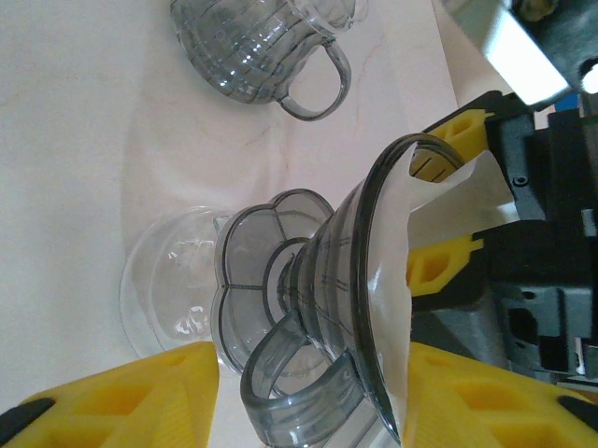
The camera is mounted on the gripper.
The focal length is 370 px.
- In three-dimensional space, how far apart are point 391,189 and point 221,162? (Unit: cm)
- 19.6 centimetres
- Depth of point 192,333 from the viewer? (Unit: cm)
- 23.7 centimetres
- I'd like the distance from the camera to the smoky grey dripper at 355,280. (Unit: cm)
- 9.1 centimetres
- What distance is the handle at 344,70 from the camera at? (Unit: cm)
- 25.0 centimetres
- does the camera sit more than 40 centimetres from point 221,162
Yes or no?
- No
- camera to the white coffee filter at 439,215 distance pls
(Unit: cm)
- 12.3 centimetres
- Not the pixel distance, the real one: how far is the smoky grey dripper at 355,280 from the handle at 344,70? (Unit: cm)
- 19.9 centimetres
